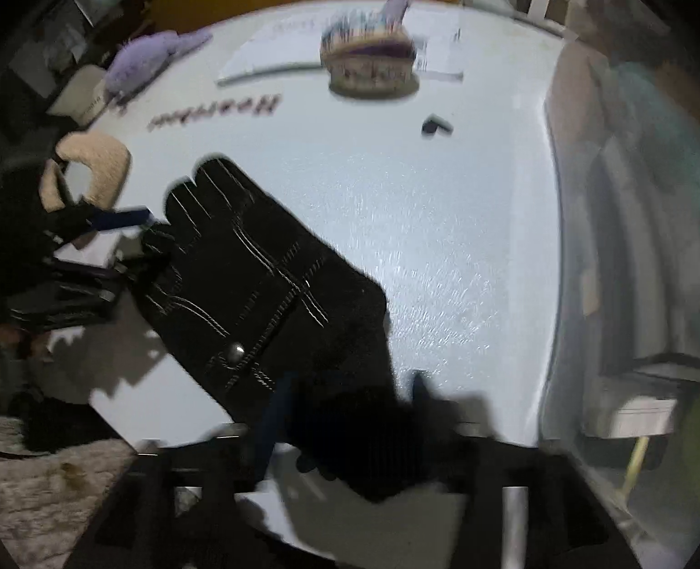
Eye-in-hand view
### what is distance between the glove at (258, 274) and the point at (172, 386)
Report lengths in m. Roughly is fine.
Around 0.12 metres.

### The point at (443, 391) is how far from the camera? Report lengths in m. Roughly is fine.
Around 0.15 metres.

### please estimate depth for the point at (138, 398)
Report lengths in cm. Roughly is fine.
Around 18 centimetres.

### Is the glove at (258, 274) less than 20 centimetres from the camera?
Yes.

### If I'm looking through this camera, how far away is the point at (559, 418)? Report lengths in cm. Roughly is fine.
Around 12 centimetres.

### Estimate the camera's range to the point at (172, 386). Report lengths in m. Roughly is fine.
Around 0.18 metres.

